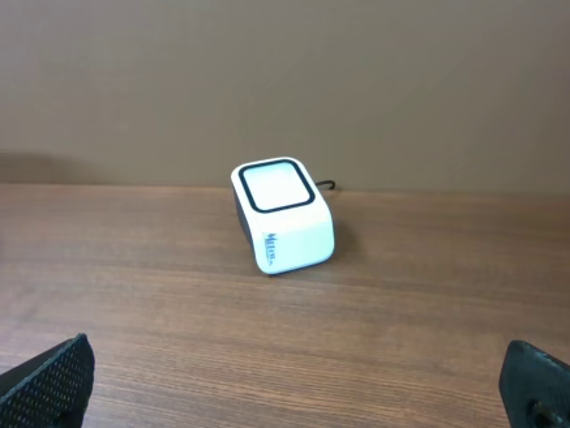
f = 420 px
Could you check if the spot at (568,45) is closer to the camera than 9 in?
(A) Yes
(B) No
(B) No
Could you check if the spot at (320,210) is closer to the camera than 10 in?
(A) Yes
(B) No
(B) No
Could you check if the spot at (172,371) is closer to the camera than 30 in?
(A) No
(B) Yes
(B) Yes
Could you check if the spot at (81,4) is closer to the camera than 20 in?
(A) Yes
(B) No
(B) No
Could you check if the spot at (415,182) is closer to the camera than 10 in?
(A) No
(B) Yes
(A) No
